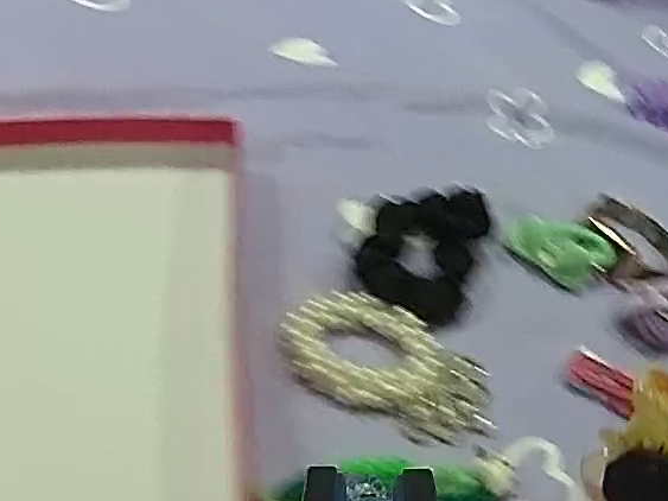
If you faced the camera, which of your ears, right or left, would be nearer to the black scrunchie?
left

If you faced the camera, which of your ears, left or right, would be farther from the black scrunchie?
right

